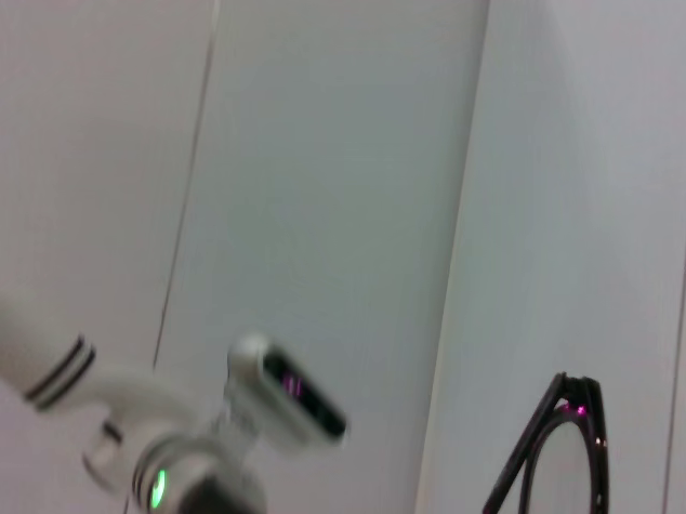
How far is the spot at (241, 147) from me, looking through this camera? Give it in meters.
0.842 m
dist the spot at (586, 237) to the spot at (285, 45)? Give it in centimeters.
45.0 cm
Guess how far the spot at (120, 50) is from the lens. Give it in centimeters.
79.9 cm
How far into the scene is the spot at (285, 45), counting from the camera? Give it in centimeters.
85.8 cm
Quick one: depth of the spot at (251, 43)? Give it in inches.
33.3 in
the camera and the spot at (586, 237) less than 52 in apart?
Yes
